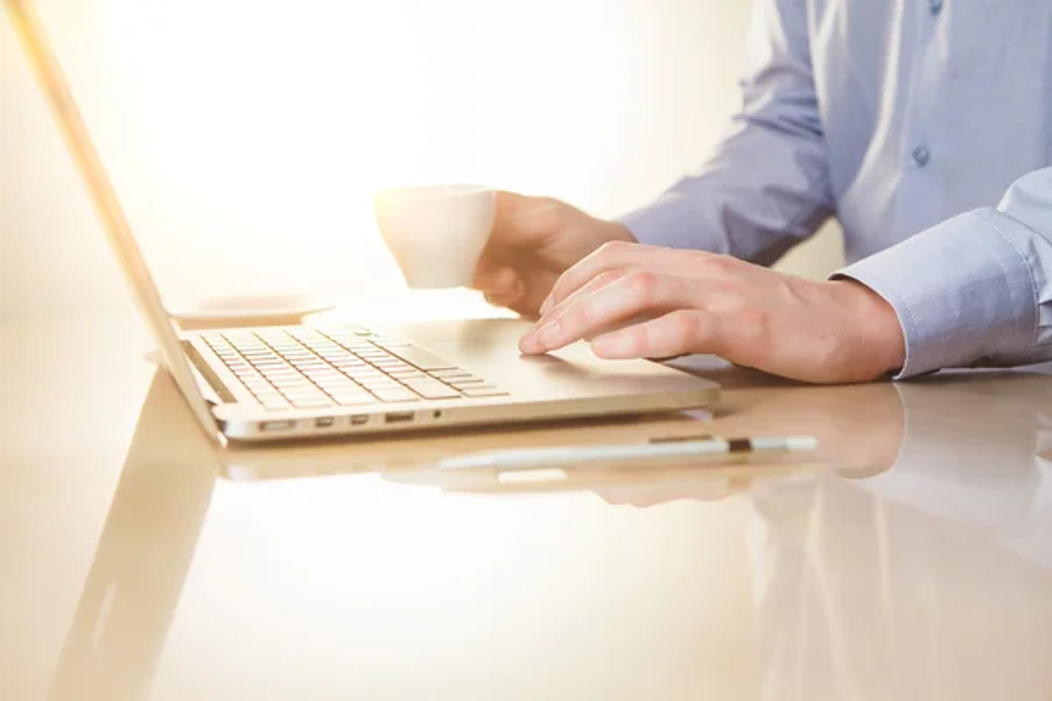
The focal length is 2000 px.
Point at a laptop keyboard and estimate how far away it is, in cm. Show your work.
Pixel: (339, 370)
Endpoints: (206, 342), (504, 391)
Apparent size = √((504 - 206)² + (391 - 342)²) = 302 px
True size ≈ 13.0 cm
Distance from the camera = focal length · true size / apparent size = 2000 · 13.0 / 302 = 86.1 cm
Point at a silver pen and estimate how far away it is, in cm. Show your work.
Pixel: (628, 451)
Endpoints: (439, 465), (817, 440)
Apparent size = √((817 - 439)² + (465 - 440)²) = 379 px
True size ≈ 14.1 cm
Distance from the camera = focal length · true size / apparent size = 2000 · 14.1 / 379 = 74.4 cm
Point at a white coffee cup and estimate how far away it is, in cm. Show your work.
Pixel: (437, 232)
Endpoints: (381, 230), (490, 232)
Apparent size = √((490 - 381)² + (232 - 230)²) = 109 px
True size ≈ 5.5 cm
Distance from the camera = focal length · true size / apparent size = 2000 · 5.5 / 109 = 100.9 cm
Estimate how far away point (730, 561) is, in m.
0.63
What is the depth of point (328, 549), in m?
0.65
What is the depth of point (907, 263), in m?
0.91
